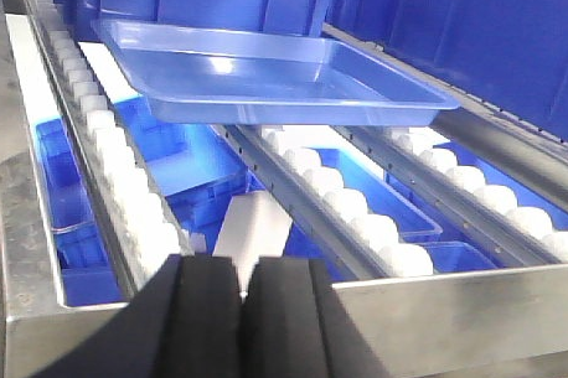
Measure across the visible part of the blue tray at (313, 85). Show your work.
True size ≈ 30.0 cm
Opposite edges: (120, 68), (453, 98)
Size in pixels = √((453 − 120)² + (98 − 68)²) = 334 px
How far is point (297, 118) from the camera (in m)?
0.48
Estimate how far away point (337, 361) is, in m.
0.09
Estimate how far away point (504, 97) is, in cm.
73.1
